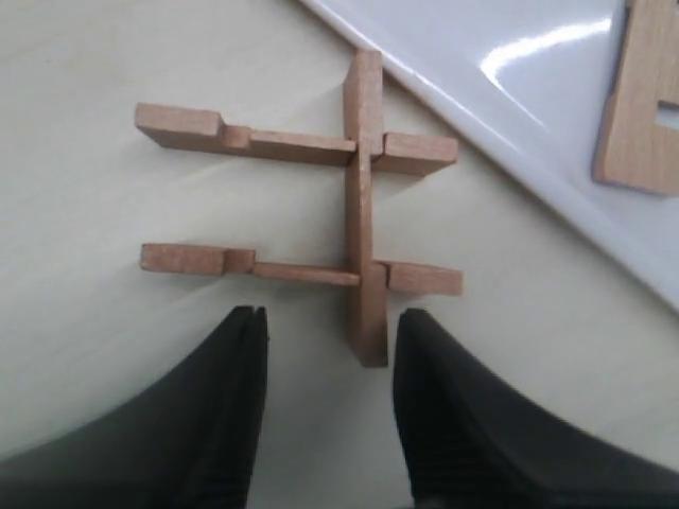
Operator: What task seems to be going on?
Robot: A gripper seems to be working on a puzzle of interlocking notched wooden sticks.
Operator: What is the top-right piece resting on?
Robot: The wooden piece at the top right is on a white, shiny tray.
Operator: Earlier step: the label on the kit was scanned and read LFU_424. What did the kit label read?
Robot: The kit label read LFU_424.
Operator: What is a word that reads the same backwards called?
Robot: A palindrome
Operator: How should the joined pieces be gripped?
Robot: Gently, without twisting the joints
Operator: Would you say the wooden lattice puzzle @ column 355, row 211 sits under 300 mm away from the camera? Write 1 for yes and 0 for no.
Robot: 1
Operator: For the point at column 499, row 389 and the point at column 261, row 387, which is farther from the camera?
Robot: point at column 261, row 387
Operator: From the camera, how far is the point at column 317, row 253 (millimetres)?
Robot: 144
